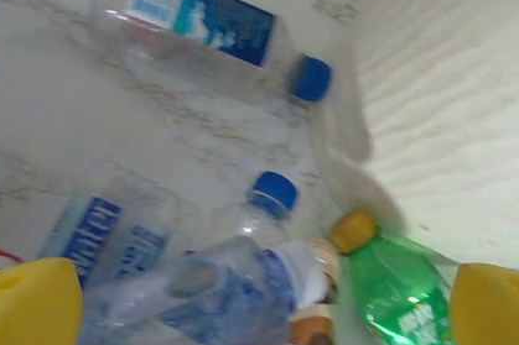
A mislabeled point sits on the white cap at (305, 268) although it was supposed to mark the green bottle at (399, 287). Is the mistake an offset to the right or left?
left
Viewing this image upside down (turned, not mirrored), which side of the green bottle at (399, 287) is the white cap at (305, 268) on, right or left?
right
